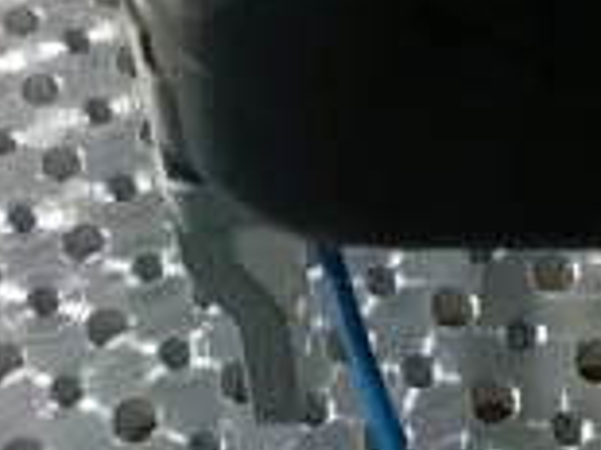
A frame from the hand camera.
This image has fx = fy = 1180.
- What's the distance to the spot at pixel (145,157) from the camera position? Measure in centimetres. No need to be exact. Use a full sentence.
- From the viewpoint of this photo, the spot at pixel (145,157) is 24cm away.
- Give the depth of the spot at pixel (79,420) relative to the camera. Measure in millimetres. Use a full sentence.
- Looking through the camera, the spot at pixel (79,420) is about 212mm away.
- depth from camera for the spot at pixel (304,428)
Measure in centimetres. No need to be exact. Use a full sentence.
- The spot at pixel (304,428) sits 20cm from the camera.
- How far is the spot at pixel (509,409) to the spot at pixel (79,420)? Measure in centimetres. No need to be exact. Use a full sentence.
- Taking depth into account, the spot at pixel (509,409) and the spot at pixel (79,420) are 8cm apart.
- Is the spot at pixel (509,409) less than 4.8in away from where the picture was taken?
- No
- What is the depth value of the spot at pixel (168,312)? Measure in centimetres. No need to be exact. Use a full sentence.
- The distance between the lens and the spot at pixel (168,312) is 22cm.
